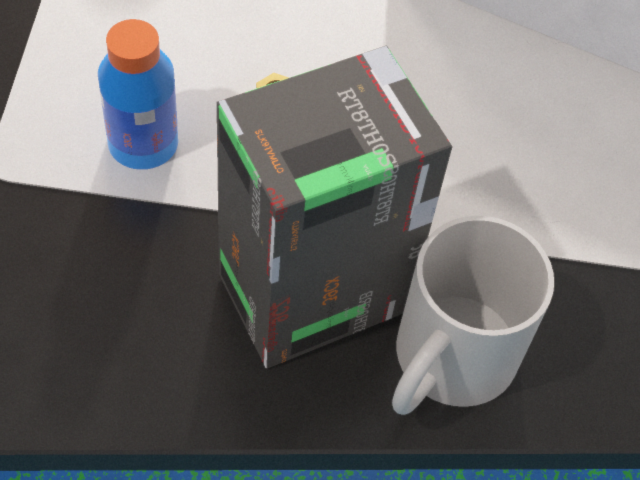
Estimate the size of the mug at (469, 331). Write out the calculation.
True size ≈ 11.2 cm
Edge pixels: (451, 404), (499, 219)
Size in pixels = sqrt((499 - 451)^2 + (404 - 219)^2) = 191 px
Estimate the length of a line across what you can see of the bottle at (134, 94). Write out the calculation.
True size ≈ 4.4 cm
Edge pixels: (101, 98), (175, 90)
Size in pixels = sqrt((175 - 101)^2 + (98 - 90)^2) = 74 px
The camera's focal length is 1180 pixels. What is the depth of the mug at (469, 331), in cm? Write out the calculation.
Distance = focal length * true size / size in pixels = 1180 * 11.2 / 191 = 69.2 cm
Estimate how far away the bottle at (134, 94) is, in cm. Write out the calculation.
Distance = focal length * true size / size in pixels = 1180 * 4.4 / 74 = 70.2 cm
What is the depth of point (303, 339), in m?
0.669
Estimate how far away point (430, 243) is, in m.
0.629
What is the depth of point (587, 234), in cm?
74.3
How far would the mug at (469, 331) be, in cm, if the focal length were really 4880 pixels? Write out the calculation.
Distance = focal length * true size / size in pixels = 4880 * 11.2 / 191 = 286.2 cm
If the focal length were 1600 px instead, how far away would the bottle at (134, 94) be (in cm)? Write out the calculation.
Distance = focal length * true size / size in pixels = 1600 * 4.4 / 74 = 95.1 cm
